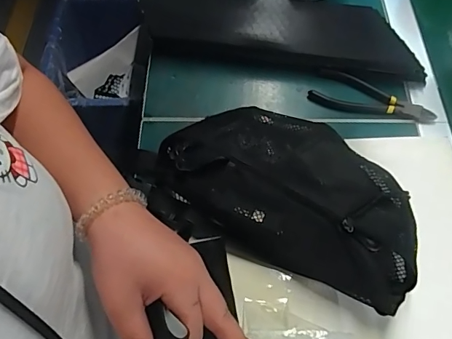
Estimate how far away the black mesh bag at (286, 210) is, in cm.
44.6
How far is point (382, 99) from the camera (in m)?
0.526
